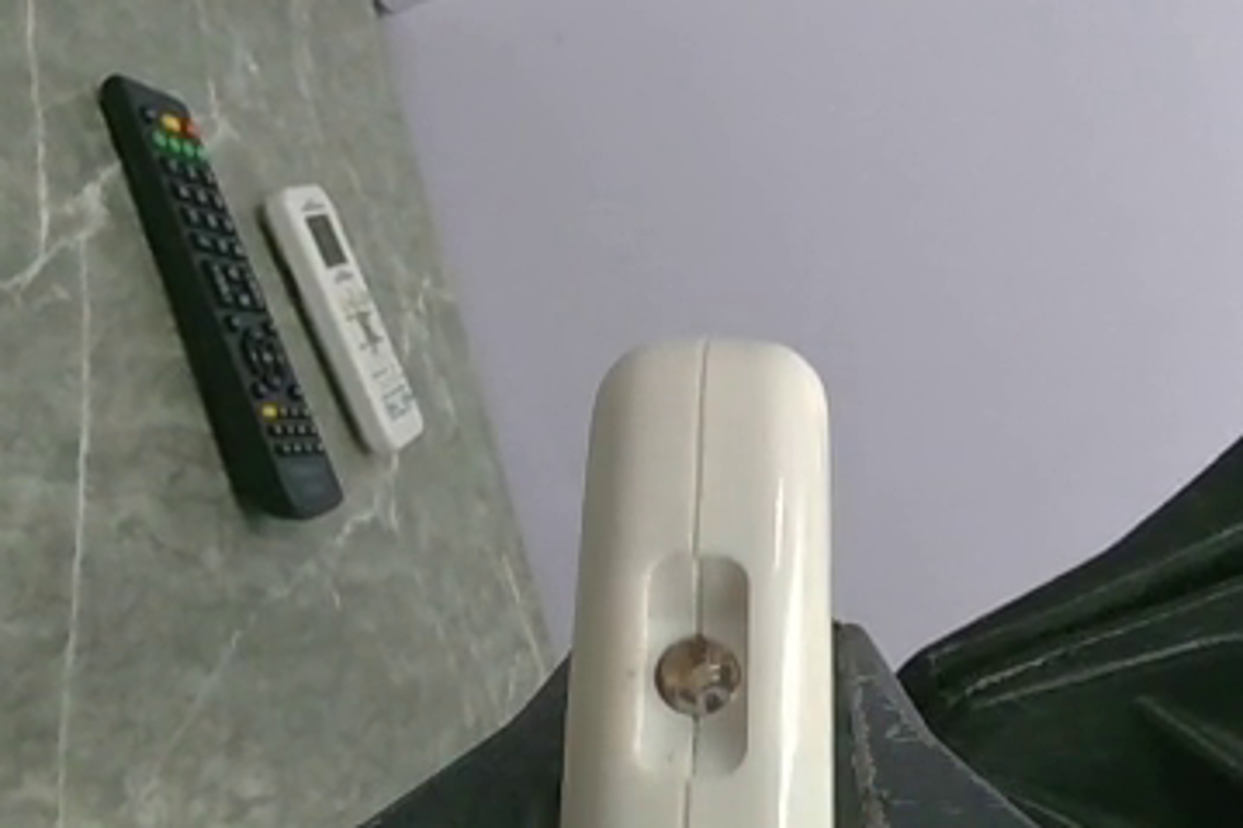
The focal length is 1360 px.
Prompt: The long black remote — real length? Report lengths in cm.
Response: Somewhere around 18.6 centimetres.

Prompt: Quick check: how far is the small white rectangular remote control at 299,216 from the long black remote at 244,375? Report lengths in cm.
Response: I get 13.3 centimetres.

